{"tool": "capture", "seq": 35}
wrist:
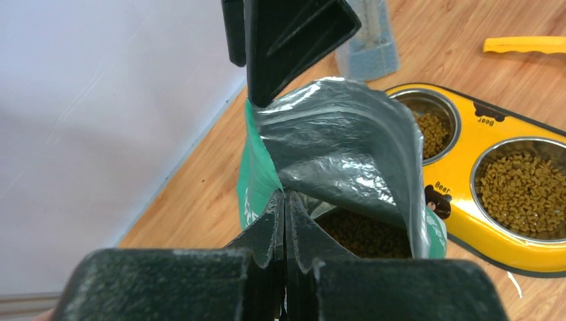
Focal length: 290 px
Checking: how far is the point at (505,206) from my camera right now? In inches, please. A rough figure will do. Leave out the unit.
15
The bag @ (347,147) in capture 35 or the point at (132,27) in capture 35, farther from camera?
point at (132,27) in capture 35
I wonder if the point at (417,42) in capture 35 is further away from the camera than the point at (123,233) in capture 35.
no
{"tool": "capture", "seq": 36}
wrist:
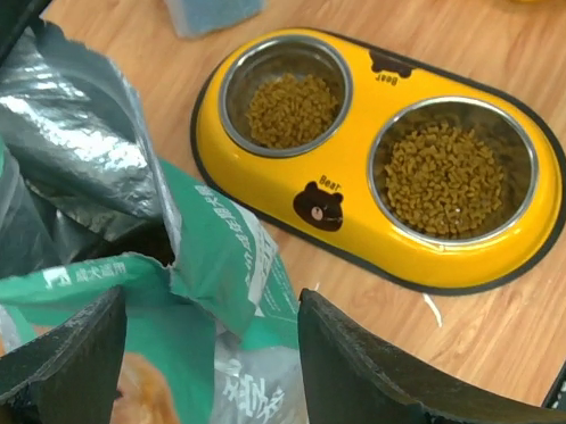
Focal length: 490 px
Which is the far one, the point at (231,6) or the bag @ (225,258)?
point at (231,6)
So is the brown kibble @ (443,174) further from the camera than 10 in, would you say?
yes
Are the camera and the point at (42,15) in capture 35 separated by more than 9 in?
yes
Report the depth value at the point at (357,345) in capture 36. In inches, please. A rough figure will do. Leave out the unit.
4
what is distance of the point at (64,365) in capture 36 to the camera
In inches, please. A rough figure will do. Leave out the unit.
3
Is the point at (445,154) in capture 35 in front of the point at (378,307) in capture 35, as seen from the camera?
no
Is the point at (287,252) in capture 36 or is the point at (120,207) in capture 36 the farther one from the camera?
point at (287,252) in capture 36
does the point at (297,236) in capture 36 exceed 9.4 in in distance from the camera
yes
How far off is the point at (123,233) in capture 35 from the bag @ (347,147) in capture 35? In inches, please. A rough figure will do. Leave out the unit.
25
